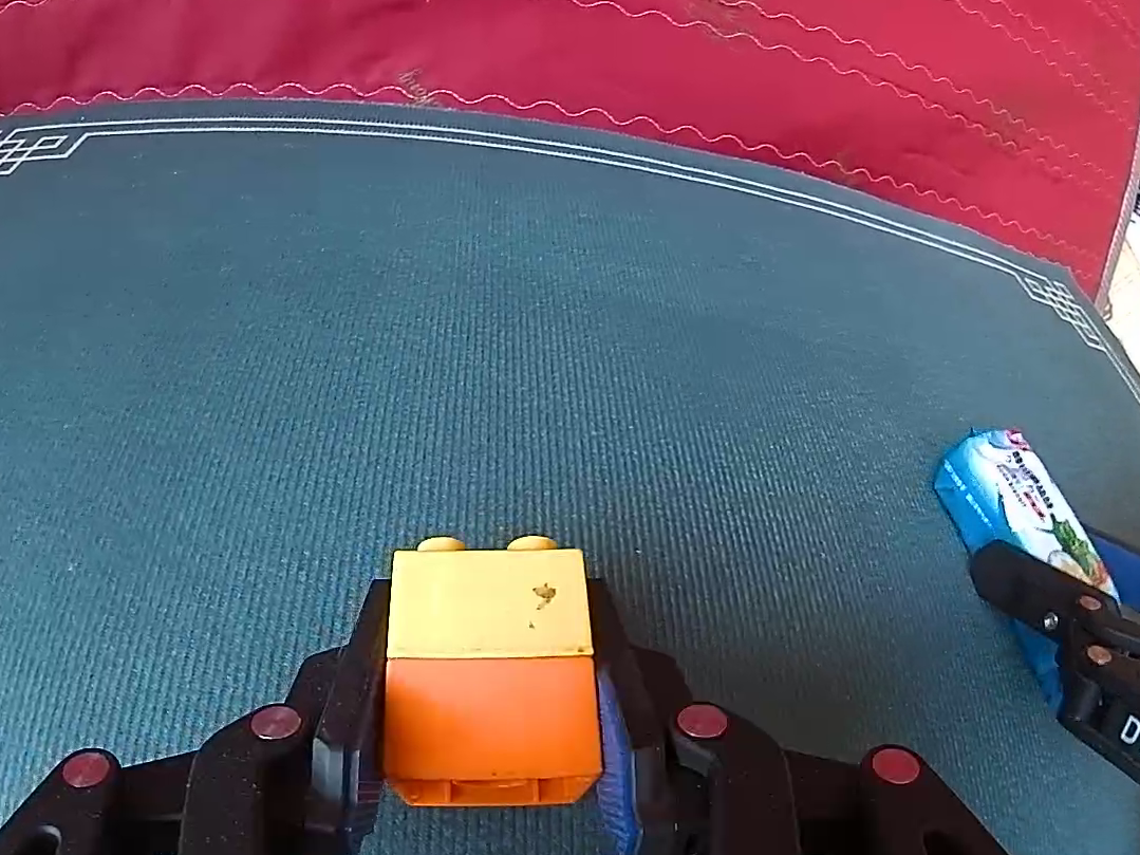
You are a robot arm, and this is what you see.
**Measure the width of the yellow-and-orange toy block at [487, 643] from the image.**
My estimate is 0.032 meters.

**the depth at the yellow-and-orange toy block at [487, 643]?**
About 0.097 meters.

